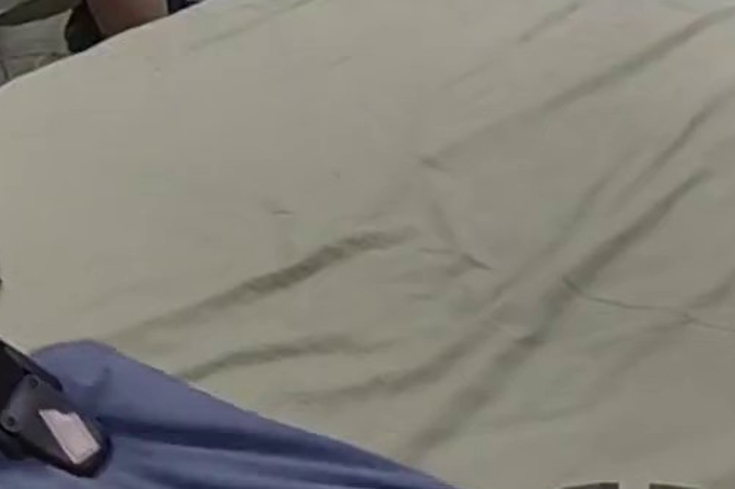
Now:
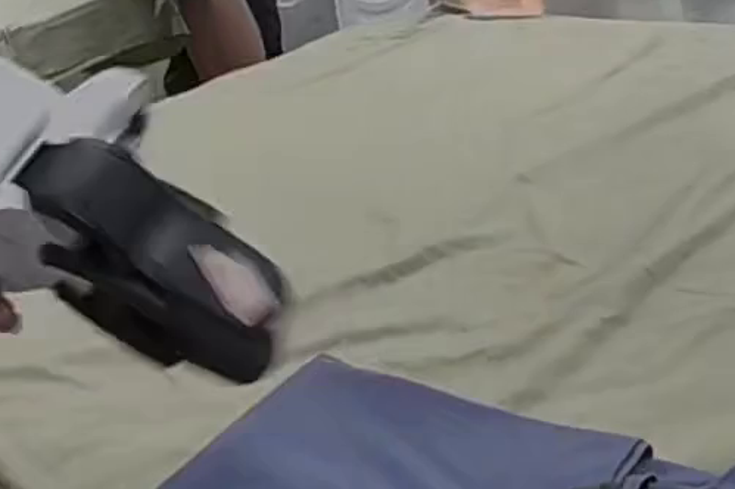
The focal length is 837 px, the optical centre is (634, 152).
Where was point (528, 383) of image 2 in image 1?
[433, 419]
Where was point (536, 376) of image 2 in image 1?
[443, 410]
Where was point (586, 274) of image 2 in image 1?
[500, 281]
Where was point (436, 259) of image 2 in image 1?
[335, 261]
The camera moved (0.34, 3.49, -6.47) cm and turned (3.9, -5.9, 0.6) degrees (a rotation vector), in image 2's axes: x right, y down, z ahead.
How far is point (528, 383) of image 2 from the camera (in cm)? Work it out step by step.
In image 1: (433, 419)
Lens distortion: too large to triangulate
Depth ≈ 50.2 cm
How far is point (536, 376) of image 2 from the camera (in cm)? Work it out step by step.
In image 1: (443, 410)
Lens distortion: too large to triangulate
Depth ≈ 50.9 cm
